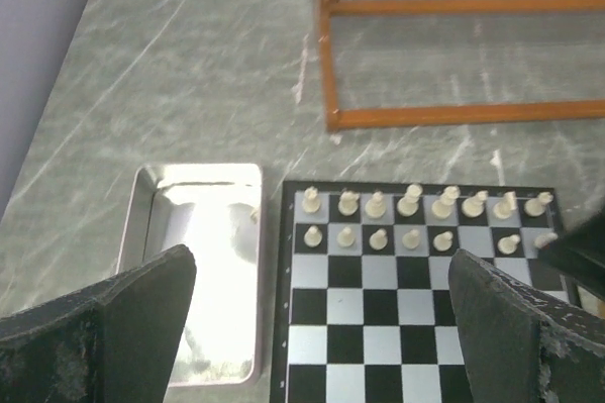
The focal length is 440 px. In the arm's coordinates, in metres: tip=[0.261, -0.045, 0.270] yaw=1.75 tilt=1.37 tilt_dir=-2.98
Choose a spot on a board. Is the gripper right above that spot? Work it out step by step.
Board: pixel (370, 385)
Where the gripper would land: (310, 358)
Error right in the picture ≈ 0.050 m
Error up in the picture ≈ -0.020 m
Picture right, in the arm's axes = (cos(yaw), sin(yaw)) = (cos(1.75), sin(1.75)) = (-0.178, 0.984)
Picture up, in the arm's axes = (-sin(yaw), cos(yaw)) = (-0.984, -0.178)
Move = error right · picture right + error up · picture up = 0.050 · (-0.178, 0.984) + (-0.020) · (-0.984, -0.178) = (0.011, 0.053) m
Goal = tip + move = (0.261, -0.045) + (0.011, 0.053) = (0.272, 0.008) m
Distance to move = √(0.011² + 0.053²) = 0.054 m
Lined up (within 0.02 m)? 0.054 ≥ 0.02, so no
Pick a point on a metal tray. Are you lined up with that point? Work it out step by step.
Metal tray: pixel (195, 208)
Where the gripper would land: (310, 358)
Error right in the picture ≈ -0.119 m
Error up in the picture ≈ 0.140 m
Picture right, in the arm's axes = (cos(yaw), sin(yaw)) = (cos(1.75), sin(1.75)) = (-0.178, 0.984)
Picture up, in the arm's axes = (-sin(yaw), cos(yaw)) = (-0.984, -0.178)
Move = error right · picture right + error up · picture up = -0.119 · (-0.178, 0.984) + 0.140 · (-0.984, -0.178) = (-0.117, -0.142) m
Goal = tip + move = (0.261, -0.045) + (-0.117, -0.142) = (0.144, -0.187) m
Distance to move = √((-0.117)² + (-0.142)²) = 0.184 m
Lined up (within 0.02 m)? 0.184 ≥ 0.02, so no
